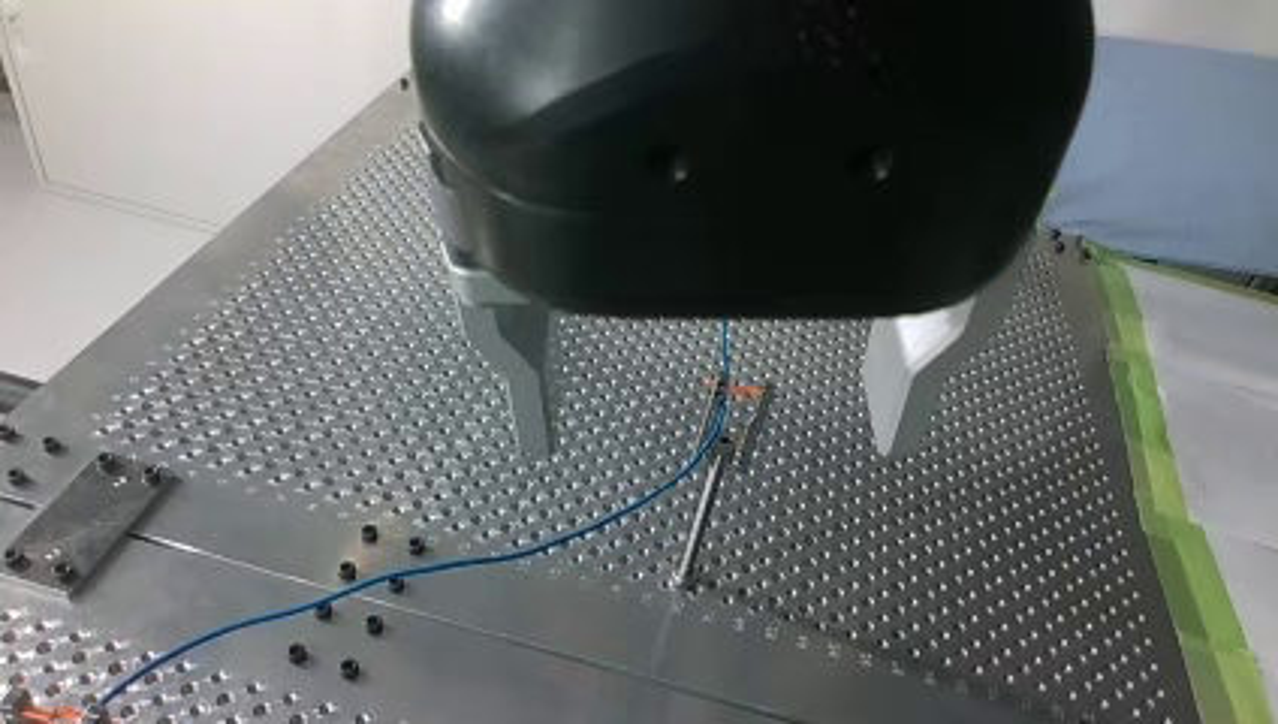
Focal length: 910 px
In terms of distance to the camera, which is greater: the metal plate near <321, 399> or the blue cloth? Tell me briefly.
the blue cloth
